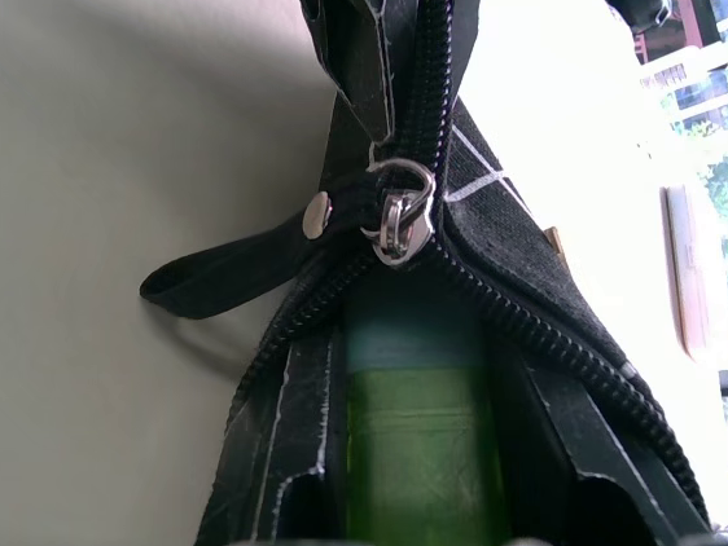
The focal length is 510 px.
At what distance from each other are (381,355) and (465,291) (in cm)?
1.6

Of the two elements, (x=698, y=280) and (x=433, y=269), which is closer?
(x=433, y=269)

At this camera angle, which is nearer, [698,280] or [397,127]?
[397,127]

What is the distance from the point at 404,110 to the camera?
0.073m

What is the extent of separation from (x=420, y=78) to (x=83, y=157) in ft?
0.257

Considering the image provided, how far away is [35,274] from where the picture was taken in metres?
0.098

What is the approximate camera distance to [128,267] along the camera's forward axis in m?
0.110

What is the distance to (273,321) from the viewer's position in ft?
0.274

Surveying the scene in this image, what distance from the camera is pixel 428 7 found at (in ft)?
0.233

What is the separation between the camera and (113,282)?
10.7cm

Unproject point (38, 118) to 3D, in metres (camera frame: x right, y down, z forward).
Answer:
(-0.067, -0.032, 0.105)

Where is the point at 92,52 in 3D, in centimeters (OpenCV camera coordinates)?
(-6.3, -5.1, 11.8)

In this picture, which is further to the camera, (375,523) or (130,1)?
(130,1)

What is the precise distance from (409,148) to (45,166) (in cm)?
7.8

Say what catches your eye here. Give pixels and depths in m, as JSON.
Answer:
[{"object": "highlighter", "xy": [412, 457], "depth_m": 0.074}]

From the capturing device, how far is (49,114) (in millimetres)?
107

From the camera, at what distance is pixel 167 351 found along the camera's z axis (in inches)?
4.37

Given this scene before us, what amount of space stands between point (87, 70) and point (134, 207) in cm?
3.4
